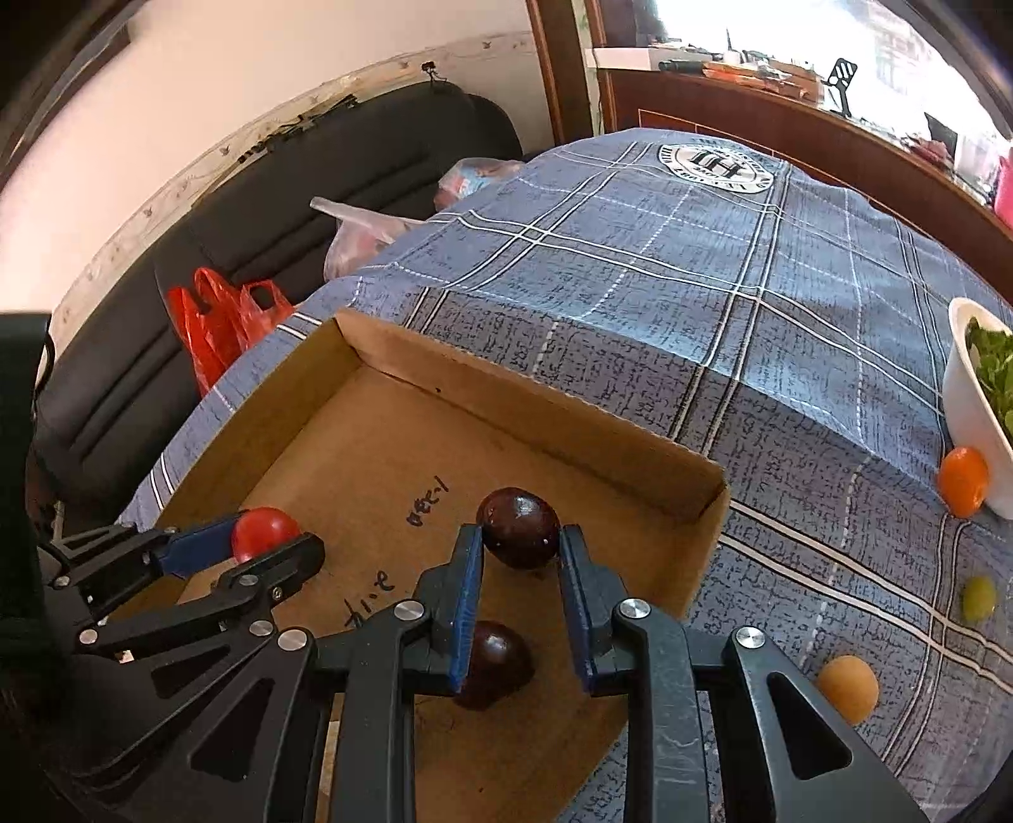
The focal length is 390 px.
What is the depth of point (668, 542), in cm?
13.0
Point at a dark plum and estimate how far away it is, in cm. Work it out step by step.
Pixel: (520, 527)
Edge pixels: (498, 560), (538, 497)
Size in pixels = √((538 − 498)² + (560 − 497)²) = 75 px
True size ≈ 2.4 cm
Distance = focal length × true size / size in pixels = 390 × 2.4 / 75 = 12.5 cm
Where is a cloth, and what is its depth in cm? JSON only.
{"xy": [791, 422], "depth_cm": 13.5}
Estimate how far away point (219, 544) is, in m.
0.126
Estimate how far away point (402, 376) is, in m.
0.194
